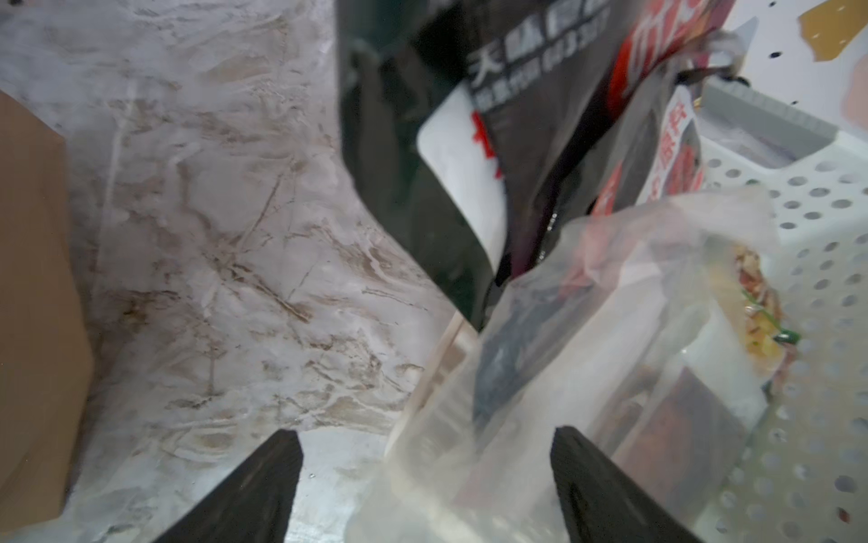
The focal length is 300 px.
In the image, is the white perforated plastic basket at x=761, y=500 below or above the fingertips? Below.
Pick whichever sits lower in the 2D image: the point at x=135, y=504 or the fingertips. The point at x=135, y=504.
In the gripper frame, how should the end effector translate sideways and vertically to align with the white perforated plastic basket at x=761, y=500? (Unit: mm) Right 192mm and down 102mm.
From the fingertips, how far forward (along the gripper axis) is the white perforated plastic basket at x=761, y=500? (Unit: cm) 4.0cm.
